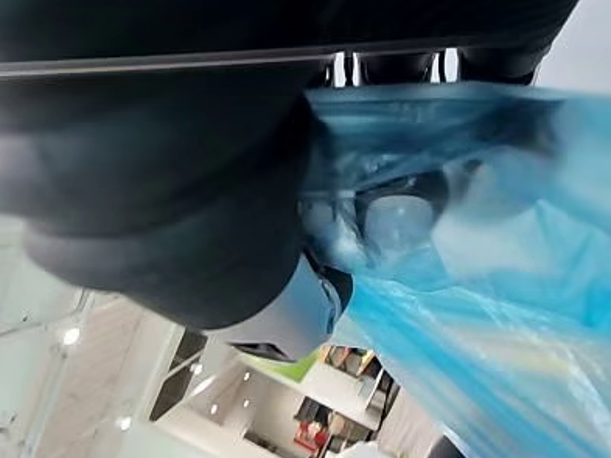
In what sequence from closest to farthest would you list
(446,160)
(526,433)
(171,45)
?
(171,45)
(446,160)
(526,433)

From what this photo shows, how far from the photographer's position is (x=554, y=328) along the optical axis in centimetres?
8.6

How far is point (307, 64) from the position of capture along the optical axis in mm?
61

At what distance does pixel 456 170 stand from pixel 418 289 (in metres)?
0.028

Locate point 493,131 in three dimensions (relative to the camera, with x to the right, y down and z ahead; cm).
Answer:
(3.1, -1.6, 7.4)

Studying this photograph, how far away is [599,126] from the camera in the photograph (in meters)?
0.072

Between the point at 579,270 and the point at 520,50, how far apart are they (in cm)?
4.1

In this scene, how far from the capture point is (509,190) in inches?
3.08

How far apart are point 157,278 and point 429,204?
44 millimetres

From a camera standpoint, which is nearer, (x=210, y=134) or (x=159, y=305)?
(x=210, y=134)

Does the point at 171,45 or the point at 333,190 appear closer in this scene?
the point at 171,45

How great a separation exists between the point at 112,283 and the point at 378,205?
0.142 ft

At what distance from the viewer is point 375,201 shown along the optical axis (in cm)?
7.8

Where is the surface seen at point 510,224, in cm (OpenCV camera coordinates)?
(3.7, -0.1, 8.2)

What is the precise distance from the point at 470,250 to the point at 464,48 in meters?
0.036

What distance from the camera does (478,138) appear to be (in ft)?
0.244

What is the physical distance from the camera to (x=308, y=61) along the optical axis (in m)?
0.061

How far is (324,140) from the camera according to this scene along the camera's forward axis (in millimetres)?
74

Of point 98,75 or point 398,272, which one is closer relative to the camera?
point 98,75

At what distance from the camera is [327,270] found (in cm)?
10.1

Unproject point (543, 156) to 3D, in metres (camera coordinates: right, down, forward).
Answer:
(0.040, -0.012, 0.075)

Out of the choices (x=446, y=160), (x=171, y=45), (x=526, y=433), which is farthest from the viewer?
(x=526, y=433)
